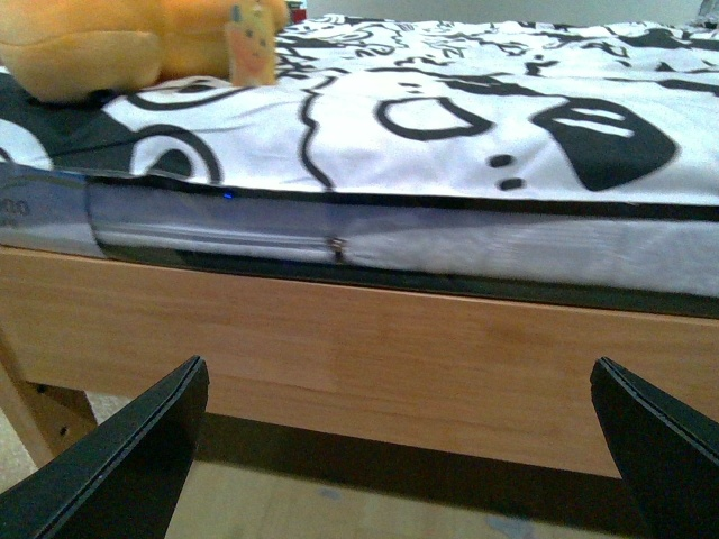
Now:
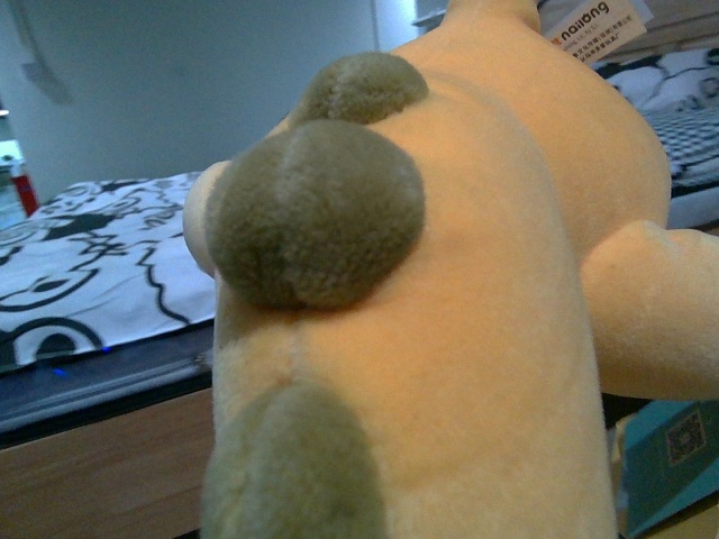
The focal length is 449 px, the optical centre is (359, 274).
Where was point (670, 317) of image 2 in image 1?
out of view
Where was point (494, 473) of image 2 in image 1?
out of view
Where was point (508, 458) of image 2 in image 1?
out of view
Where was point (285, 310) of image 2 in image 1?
moved
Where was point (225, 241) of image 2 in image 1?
moved
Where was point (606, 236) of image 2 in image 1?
out of view
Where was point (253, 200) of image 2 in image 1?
out of view
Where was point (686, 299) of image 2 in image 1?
out of view
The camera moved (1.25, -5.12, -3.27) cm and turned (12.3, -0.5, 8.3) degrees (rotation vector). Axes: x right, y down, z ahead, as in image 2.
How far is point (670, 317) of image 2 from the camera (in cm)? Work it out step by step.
Match in image 1: out of view, so can't triangulate
Depth ≈ 11.0 cm
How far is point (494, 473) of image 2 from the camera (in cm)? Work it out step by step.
Match in image 1: out of view, so can't triangulate
Depth ≈ 7.1 cm
